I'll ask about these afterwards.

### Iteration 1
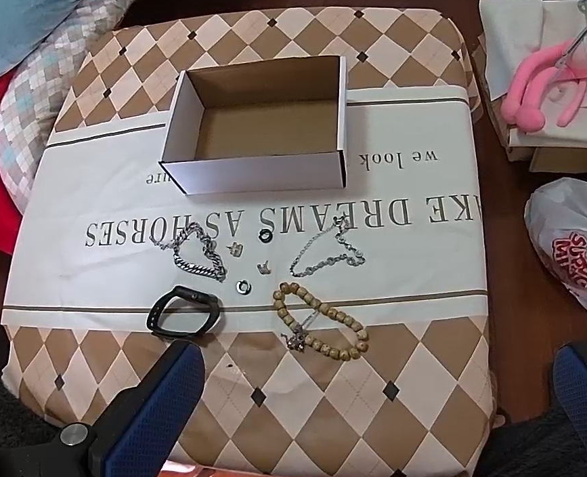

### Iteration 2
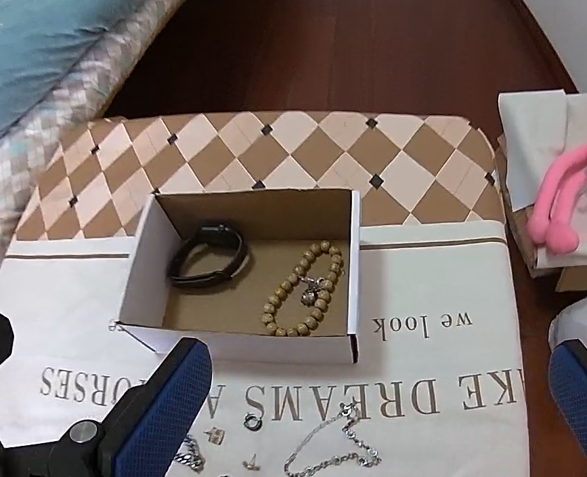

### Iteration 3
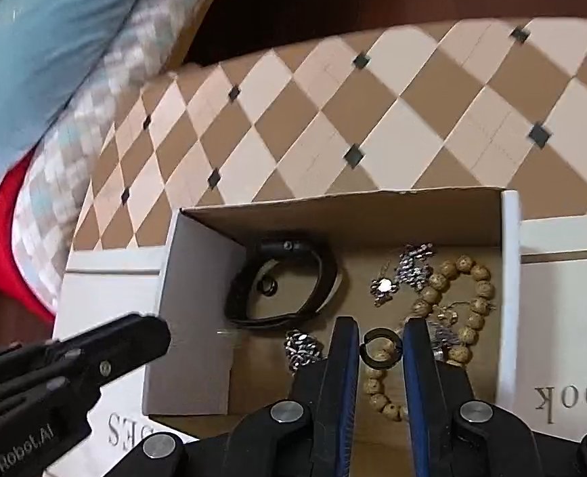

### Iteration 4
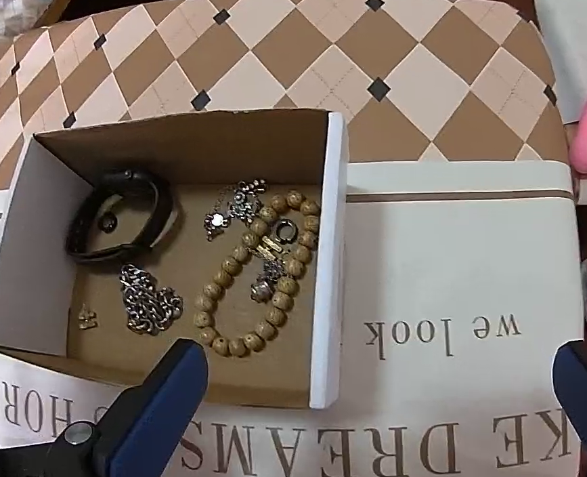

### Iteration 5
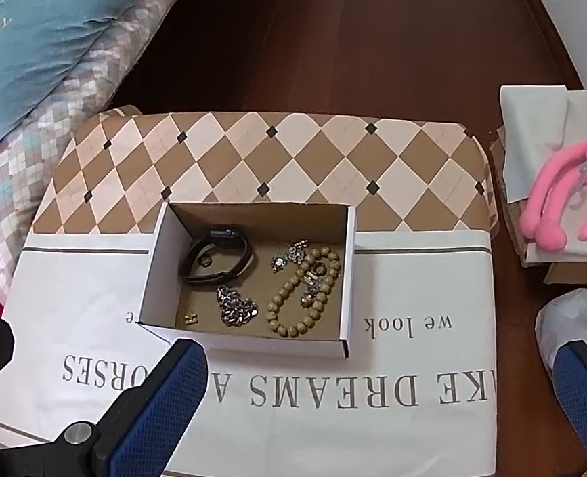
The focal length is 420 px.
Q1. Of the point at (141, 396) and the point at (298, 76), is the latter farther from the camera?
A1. yes

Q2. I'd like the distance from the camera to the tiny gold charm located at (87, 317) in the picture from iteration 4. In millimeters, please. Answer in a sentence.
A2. Seen from the camera, the tiny gold charm located at (87, 317) in the picture from iteration 4 lies at a depth of 236 mm.

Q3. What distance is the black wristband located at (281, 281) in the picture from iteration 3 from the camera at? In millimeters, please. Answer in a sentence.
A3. The black wristband located at (281, 281) in the picture from iteration 3 lies at roughly 267 mm from the camera.

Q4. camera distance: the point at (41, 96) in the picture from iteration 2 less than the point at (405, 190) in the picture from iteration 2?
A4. no

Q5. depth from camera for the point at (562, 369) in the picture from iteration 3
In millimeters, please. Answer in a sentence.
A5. The point at (562, 369) in the picture from iteration 3 has a depth from the camera of 170 mm.

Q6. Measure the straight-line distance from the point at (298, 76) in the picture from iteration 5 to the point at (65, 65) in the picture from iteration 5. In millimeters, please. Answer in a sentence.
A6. The distance of the point at (298, 76) in the picture from iteration 5 from the point at (65, 65) in the picture from iteration 5 is about 758 mm.

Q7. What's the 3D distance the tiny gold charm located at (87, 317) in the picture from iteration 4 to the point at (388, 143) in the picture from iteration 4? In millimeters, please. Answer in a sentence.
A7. distance from the tiny gold charm located at (87, 317) in the picture from iteration 4 to the point at (388, 143) in the picture from iteration 4 is roughly 214 mm

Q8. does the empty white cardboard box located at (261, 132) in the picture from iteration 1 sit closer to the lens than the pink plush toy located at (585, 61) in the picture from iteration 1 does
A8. yes

